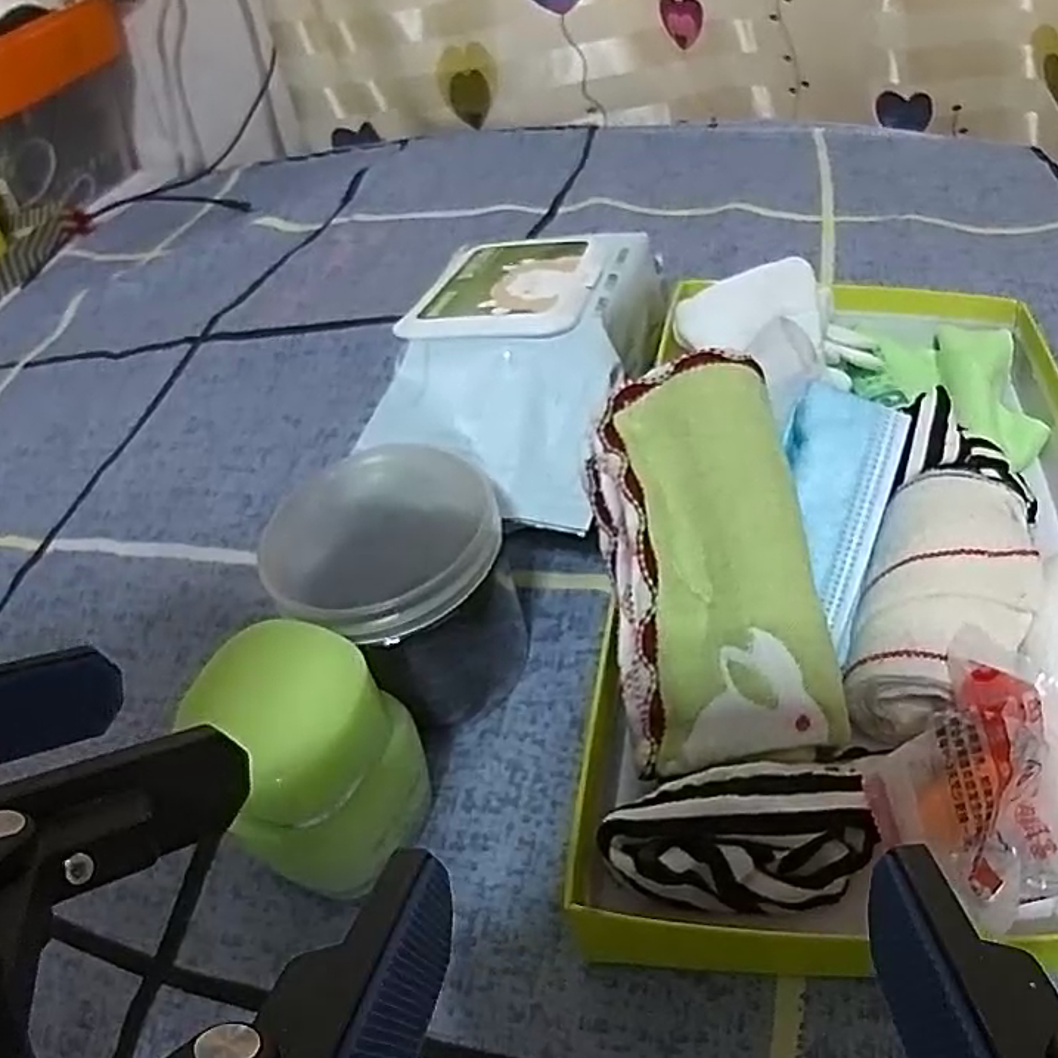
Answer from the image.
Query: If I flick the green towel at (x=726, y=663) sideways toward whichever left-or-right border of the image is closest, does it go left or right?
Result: right
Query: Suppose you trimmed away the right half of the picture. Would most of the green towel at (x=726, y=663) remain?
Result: no
